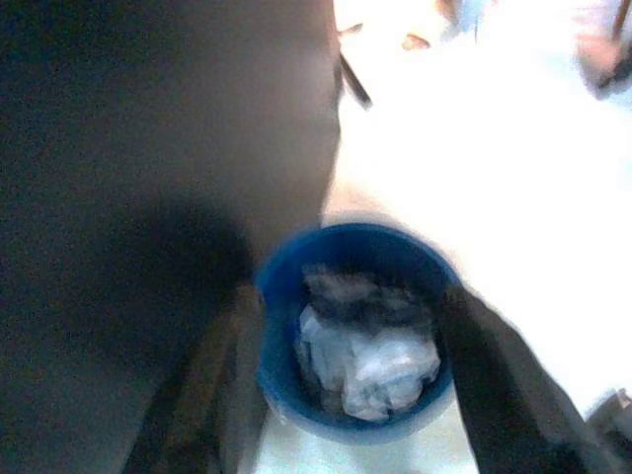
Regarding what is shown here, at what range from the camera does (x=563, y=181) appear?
816 mm

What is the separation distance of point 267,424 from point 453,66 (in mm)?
916

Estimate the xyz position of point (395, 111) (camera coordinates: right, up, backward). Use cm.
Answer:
(18.2, 29.6, -95.1)

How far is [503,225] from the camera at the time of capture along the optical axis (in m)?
0.789

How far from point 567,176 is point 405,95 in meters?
0.403

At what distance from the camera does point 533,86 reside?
0.938 metres

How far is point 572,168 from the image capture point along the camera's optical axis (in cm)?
82.8

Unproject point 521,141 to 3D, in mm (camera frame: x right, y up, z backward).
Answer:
(444, 205, -871)

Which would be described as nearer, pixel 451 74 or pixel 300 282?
pixel 300 282

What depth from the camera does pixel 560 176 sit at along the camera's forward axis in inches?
32.41

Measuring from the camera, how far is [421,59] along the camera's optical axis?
40.25 inches

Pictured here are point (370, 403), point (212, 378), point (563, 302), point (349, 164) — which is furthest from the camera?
point (349, 164)

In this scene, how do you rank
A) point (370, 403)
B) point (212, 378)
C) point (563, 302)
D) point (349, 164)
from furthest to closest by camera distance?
point (349, 164) → point (563, 302) → point (370, 403) → point (212, 378)

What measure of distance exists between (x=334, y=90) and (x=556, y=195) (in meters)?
0.500

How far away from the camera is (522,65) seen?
972 millimetres

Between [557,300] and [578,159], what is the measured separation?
33.0cm

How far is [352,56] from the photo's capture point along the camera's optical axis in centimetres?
105.3

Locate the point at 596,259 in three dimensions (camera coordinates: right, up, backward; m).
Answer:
(0.513, -0.044, -0.731)

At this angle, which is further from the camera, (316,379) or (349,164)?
(349,164)

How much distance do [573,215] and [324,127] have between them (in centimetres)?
51.8

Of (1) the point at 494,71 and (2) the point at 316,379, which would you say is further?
(1) the point at 494,71

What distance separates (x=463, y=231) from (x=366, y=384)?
0.407m

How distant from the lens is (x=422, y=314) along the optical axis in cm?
52.8
